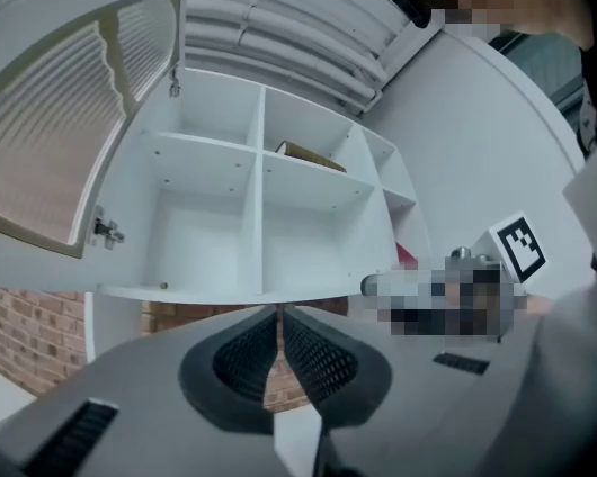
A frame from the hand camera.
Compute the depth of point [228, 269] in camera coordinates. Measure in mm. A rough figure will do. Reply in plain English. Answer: 477 millimeters.
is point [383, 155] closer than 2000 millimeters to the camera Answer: yep
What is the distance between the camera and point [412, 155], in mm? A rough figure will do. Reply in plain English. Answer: Estimated at 910 millimeters.
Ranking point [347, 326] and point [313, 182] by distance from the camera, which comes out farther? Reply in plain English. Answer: Probably point [313, 182].
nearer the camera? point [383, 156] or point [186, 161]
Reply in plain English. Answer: That's point [186, 161].
